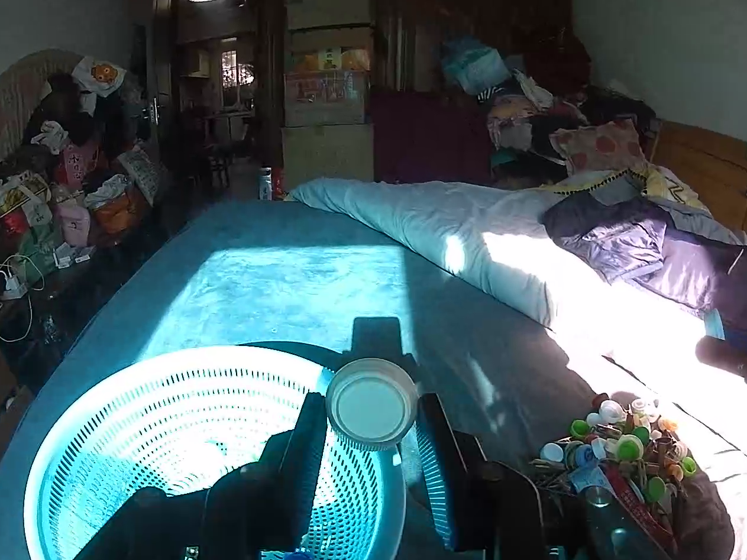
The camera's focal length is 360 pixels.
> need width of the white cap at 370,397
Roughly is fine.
roughly 31mm
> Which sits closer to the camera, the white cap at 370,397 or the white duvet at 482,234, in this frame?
the white cap
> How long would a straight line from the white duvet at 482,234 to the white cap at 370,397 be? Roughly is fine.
roughly 745mm
